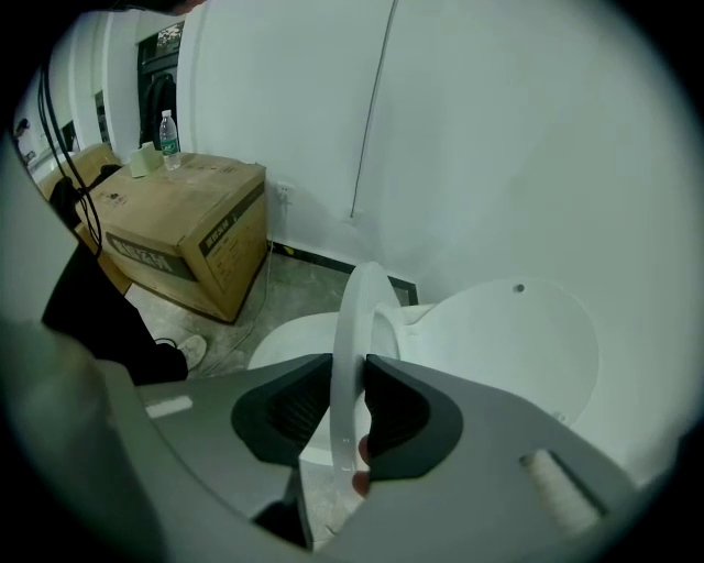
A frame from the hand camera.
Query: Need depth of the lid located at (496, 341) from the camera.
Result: About 25.5 cm
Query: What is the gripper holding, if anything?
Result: It is holding the edge of a white toilet seat between its two dark fingertips.
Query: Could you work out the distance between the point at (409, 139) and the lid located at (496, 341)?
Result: About 67.7 cm
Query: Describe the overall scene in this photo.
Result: A gripper is working over a white toilet in a room with pale walls and a grey floor. On the left is a large brown box with a bottle on top, and part of a person in dark trousers is visible nearby. A thin cable runs down the wall in the background.
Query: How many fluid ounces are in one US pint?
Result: 16 fluid ounces
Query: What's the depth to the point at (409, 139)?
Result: About 48.6 cm
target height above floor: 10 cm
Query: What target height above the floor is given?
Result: 10 cm
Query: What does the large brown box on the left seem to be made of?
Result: Cardboard
